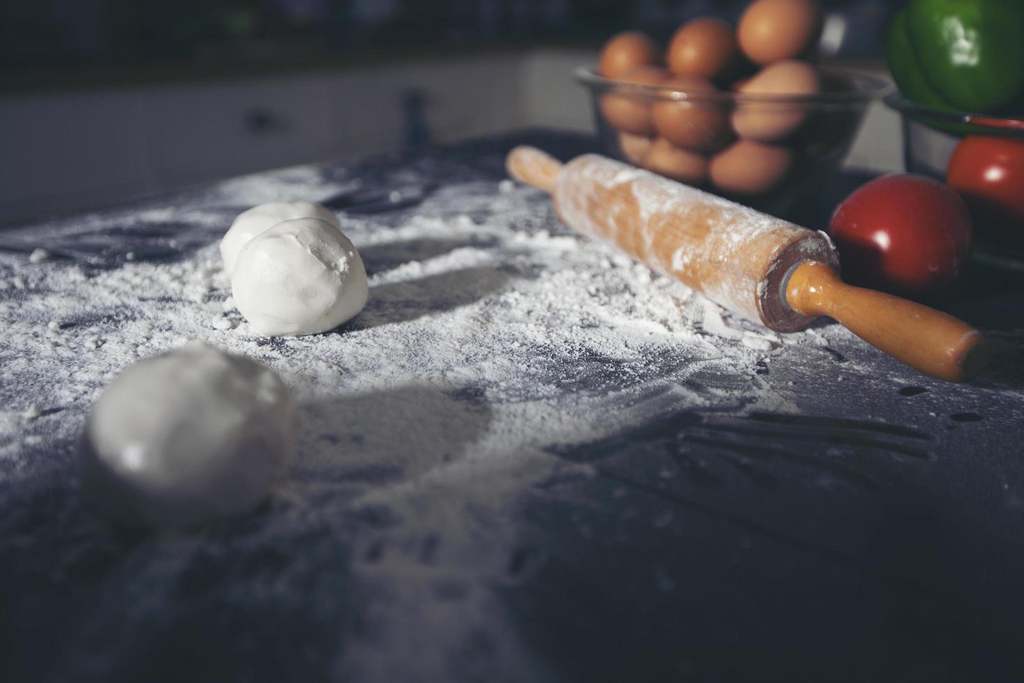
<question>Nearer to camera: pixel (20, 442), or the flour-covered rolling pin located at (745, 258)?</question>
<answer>pixel (20, 442)</answer>
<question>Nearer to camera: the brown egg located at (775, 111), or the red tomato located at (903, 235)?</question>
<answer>red tomato</answer>
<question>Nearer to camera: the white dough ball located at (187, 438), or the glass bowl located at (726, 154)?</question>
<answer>white dough ball</answer>
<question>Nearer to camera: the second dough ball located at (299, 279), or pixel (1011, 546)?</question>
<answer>pixel (1011, 546)</answer>
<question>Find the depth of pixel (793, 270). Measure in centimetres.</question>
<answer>48.3</answer>
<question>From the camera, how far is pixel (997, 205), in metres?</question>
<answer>0.545</answer>
